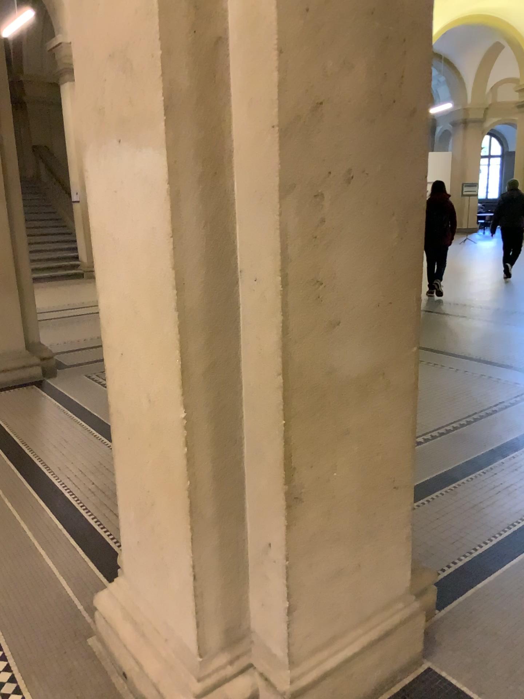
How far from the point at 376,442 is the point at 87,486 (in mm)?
2103

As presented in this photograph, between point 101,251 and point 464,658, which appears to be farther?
point 464,658

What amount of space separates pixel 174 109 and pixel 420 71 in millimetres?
672

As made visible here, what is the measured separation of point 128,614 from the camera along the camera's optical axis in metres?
1.99

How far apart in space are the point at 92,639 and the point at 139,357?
3.93 ft

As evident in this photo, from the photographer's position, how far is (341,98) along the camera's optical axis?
1.38m

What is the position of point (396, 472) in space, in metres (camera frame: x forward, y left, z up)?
(1.79, -0.42, -0.40)

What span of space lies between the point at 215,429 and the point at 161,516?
36 centimetres

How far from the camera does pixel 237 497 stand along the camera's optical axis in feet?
5.38

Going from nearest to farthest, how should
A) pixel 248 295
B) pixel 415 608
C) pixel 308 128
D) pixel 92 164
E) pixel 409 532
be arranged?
pixel 308 128 → pixel 248 295 → pixel 92 164 → pixel 415 608 → pixel 409 532

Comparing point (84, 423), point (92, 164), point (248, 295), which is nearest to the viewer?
point (248, 295)

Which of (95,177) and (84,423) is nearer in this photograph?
(95,177)

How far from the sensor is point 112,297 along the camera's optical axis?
177 centimetres

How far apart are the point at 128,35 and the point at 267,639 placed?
5.50ft

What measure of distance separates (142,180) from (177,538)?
3.24 ft

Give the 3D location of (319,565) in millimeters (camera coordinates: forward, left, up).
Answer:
(1634, -165, -630)

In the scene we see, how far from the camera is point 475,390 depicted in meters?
4.61

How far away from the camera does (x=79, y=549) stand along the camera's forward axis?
8.84 ft

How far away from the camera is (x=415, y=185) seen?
161 cm

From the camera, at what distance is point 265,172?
134 cm

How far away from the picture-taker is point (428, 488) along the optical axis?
3.17 metres

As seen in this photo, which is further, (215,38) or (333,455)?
(333,455)

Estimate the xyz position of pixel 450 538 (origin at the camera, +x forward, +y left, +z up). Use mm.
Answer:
(2689, -880, -910)
